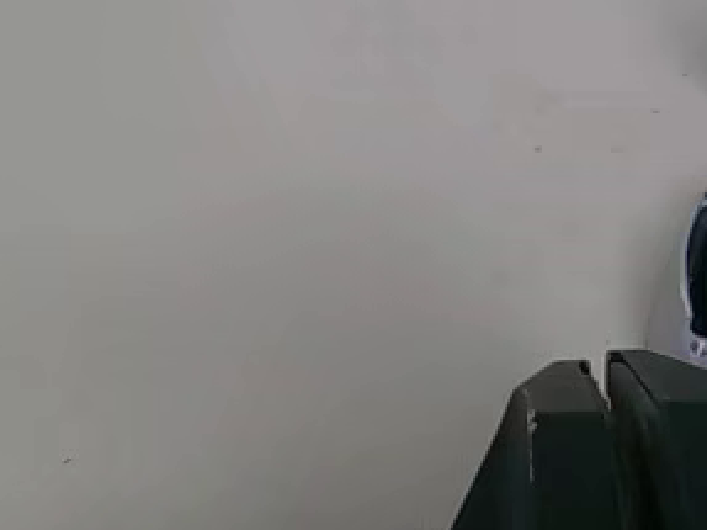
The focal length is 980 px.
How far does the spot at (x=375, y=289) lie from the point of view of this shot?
about 6.7 in
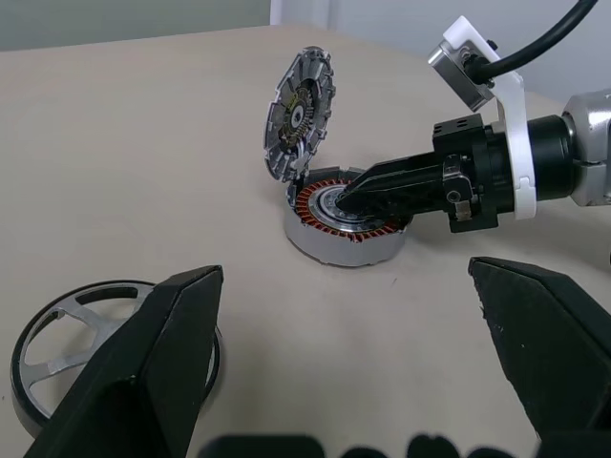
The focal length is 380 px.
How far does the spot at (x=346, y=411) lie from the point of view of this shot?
about 6.4 in
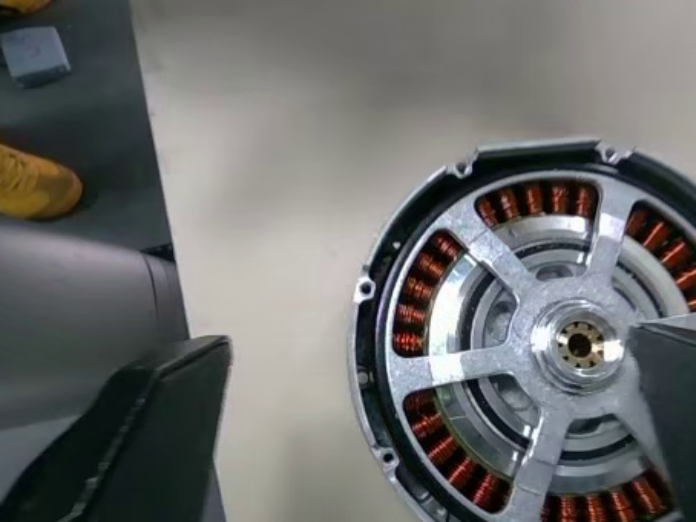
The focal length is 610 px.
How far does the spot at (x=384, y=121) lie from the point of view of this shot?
about 6.7 in
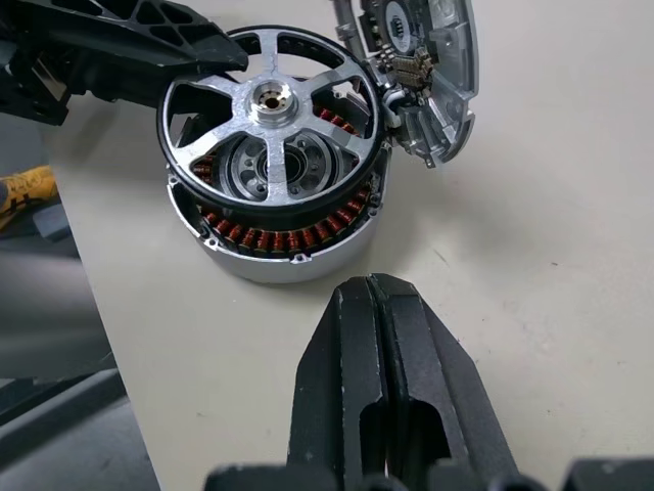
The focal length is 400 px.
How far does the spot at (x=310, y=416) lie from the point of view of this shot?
about 2.4 in
